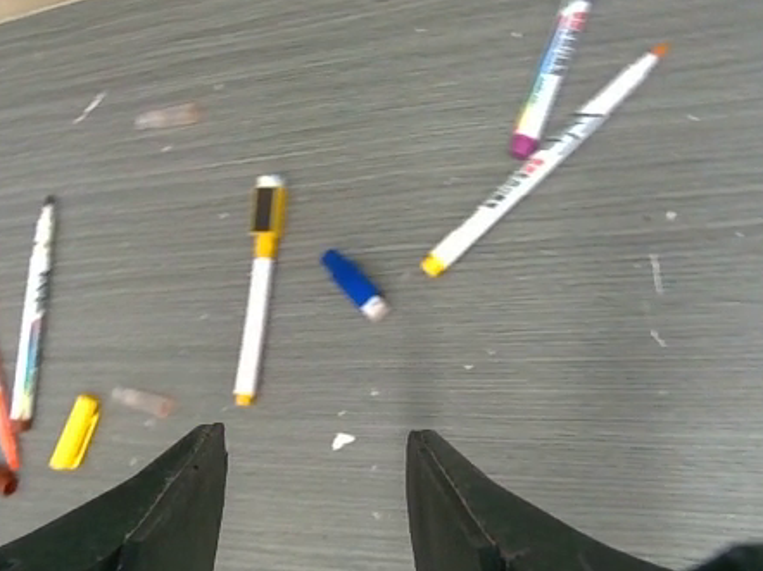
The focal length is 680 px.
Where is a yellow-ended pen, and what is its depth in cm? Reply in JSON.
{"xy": [256, 290], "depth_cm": 33.2}
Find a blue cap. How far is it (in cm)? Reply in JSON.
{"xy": [353, 282], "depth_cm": 30.9}
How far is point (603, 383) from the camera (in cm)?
28.1
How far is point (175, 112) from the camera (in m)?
0.361
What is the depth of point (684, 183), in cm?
27.6
